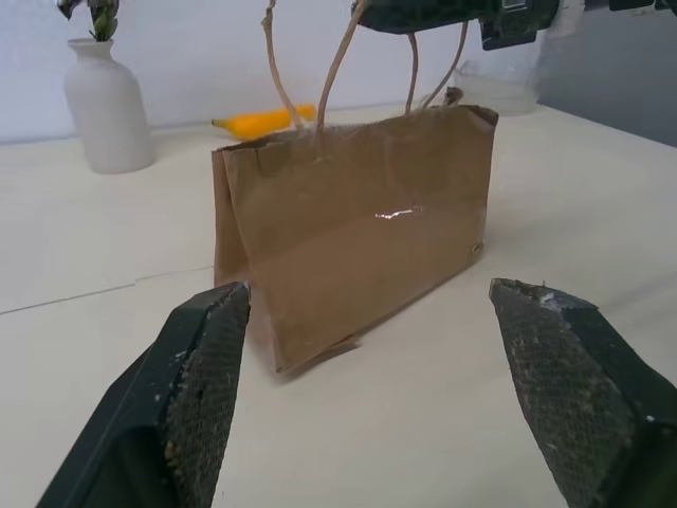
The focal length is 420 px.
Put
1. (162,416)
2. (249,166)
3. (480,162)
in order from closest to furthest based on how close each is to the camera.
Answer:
(162,416) < (249,166) < (480,162)

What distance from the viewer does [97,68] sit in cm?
48.0

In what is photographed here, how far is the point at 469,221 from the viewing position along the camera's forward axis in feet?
1.106

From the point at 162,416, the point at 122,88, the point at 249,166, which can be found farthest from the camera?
the point at 122,88

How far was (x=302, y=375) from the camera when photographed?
26.3 centimetres

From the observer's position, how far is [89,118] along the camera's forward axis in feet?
1.635

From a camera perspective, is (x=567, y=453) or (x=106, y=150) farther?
(x=106, y=150)

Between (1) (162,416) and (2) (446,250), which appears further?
(2) (446,250)

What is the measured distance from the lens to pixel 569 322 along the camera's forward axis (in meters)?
0.072

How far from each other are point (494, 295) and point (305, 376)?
0.182 metres

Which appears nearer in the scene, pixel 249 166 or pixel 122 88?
pixel 249 166

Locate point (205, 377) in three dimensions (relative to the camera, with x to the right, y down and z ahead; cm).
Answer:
(-2.2, 2.1, 7.1)

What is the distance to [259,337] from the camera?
0.855ft

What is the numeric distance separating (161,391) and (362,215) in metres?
0.219

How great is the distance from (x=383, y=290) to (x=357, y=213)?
59 millimetres

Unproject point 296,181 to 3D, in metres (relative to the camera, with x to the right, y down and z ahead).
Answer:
(-0.024, -0.042, 0.244)

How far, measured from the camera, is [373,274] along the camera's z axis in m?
0.284

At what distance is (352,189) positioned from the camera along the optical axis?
0.265 m

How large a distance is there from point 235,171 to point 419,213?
137 mm

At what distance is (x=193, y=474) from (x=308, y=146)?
0.204 meters

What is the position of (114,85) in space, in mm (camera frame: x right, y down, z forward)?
(-265, -200, 495)

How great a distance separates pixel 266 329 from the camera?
24.9cm

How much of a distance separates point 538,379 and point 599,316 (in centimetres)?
1.7
